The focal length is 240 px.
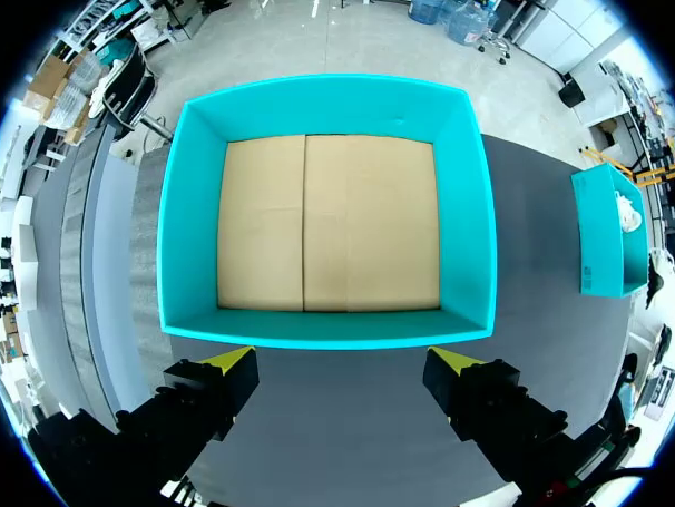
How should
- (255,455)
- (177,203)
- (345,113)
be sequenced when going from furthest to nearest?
1. (255,455)
2. (345,113)
3. (177,203)

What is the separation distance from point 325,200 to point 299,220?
5.0 centimetres

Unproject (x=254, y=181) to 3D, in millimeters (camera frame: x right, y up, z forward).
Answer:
(-133, 117, 350)

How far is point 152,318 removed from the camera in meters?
0.354

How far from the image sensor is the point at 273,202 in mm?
347

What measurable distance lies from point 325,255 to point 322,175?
124mm

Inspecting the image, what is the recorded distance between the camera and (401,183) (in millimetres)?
347

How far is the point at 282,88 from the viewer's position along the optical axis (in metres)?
0.233

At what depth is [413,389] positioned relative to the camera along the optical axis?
33.5 cm

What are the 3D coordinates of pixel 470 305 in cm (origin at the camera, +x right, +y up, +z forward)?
(15.9, -6.2, 24.5)

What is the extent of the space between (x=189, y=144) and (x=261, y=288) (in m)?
0.237

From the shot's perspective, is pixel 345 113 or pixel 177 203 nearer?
pixel 177 203

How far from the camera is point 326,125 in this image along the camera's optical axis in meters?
0.325

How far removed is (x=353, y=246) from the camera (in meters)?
0.344

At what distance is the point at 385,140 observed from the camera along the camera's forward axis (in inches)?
13.80

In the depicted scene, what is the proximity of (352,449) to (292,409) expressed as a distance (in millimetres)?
147

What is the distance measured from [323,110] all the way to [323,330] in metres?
0.287

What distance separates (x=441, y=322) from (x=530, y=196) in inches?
13.55

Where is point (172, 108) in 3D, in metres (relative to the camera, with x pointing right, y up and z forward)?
(-0.985, 0.871, 0.940)

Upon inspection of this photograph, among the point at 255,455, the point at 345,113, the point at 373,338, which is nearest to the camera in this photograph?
the point at 373,338

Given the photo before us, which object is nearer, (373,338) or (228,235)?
(373,338)

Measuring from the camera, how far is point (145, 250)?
1.179 ft
